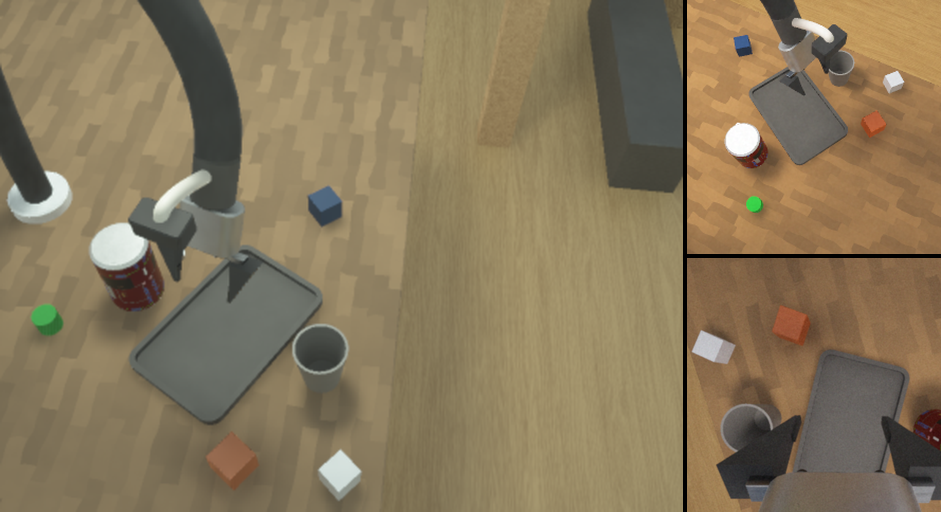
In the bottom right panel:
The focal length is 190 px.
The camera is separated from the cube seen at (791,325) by 28.7 cm.
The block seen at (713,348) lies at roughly 30.8 cm from the camera.
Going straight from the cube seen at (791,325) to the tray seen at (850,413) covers 16.8 cm.
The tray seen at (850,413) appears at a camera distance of 31.6 cm.
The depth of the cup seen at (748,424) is 31.6 cm.
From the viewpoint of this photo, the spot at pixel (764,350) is 33.5 cm away.
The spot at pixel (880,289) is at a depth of 30.9 cm.
